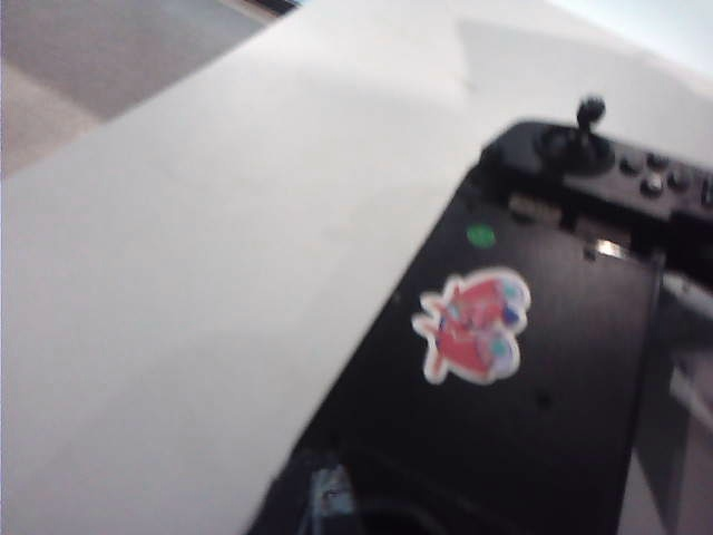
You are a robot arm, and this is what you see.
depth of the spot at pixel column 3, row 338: 15.8 cm
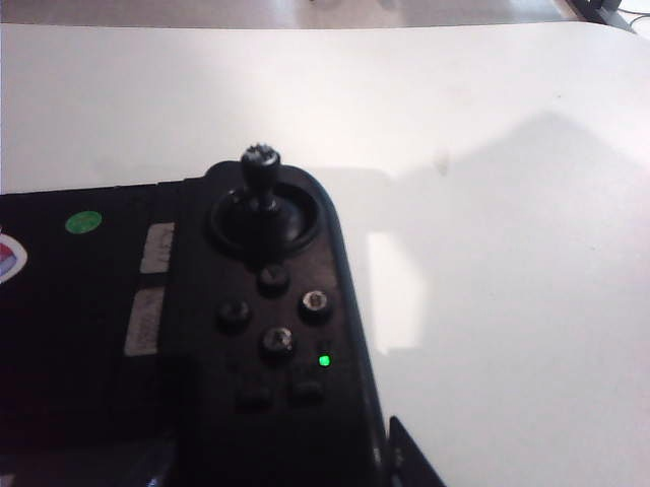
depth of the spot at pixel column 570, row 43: 26.9 cm
